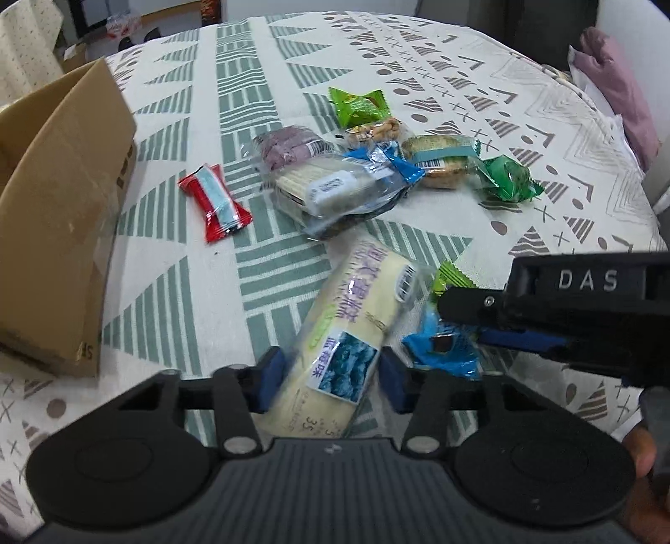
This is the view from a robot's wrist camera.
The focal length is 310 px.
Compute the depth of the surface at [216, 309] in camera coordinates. 16.3 centimetres
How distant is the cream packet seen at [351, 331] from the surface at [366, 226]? 8.5 centimetres
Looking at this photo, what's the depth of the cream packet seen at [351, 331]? 13.4 centimetres
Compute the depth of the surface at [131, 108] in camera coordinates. 25.6 centimetres
